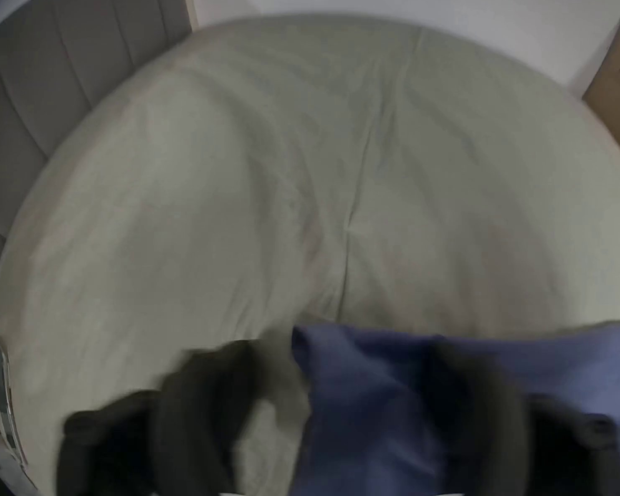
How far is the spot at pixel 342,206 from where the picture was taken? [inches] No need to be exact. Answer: 5 inches
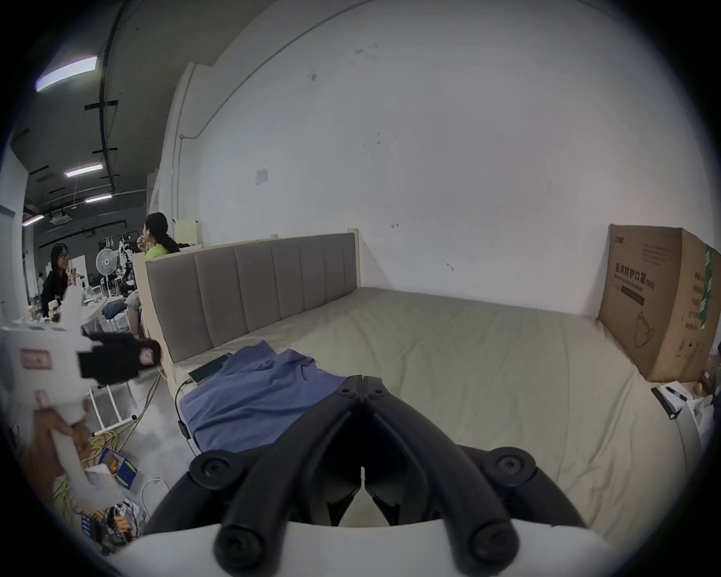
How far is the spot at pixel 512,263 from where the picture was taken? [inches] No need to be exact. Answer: 36 inches
